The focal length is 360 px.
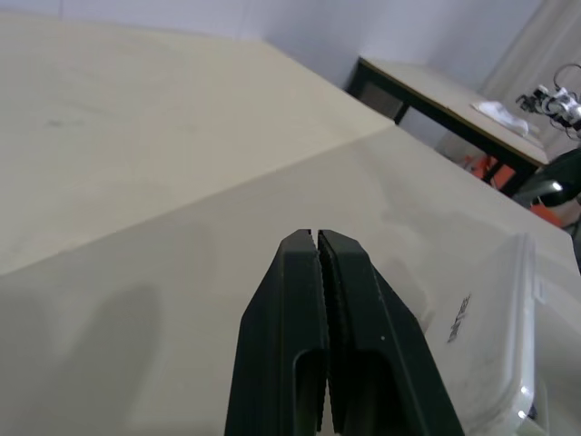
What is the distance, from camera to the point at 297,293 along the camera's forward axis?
0.067 metres

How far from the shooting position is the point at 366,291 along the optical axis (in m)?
0.068

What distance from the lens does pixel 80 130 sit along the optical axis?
1.005 ft

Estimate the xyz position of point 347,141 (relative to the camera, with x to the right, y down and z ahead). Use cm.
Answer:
(9.0, -12.0, 55.1)

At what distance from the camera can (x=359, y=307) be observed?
0.213ft

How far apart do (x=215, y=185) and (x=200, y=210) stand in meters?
0.041

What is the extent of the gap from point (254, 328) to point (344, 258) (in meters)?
0.024

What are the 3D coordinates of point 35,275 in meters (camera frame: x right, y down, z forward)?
(-0.138, 0.031, 0.193)

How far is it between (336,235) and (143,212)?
8.16 inches

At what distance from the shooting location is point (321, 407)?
6.5cm

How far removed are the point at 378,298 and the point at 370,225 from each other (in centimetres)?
31.7

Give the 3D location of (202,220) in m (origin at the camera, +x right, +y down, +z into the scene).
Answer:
(-0.067, 0.001, 0.280)

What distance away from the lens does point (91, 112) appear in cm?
33.2

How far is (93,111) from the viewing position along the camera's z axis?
33.5 centimetres

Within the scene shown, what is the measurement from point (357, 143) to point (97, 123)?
14.50 inches

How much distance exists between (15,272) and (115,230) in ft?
0.202

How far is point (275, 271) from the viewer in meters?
0.075

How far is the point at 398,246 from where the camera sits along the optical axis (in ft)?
1.200
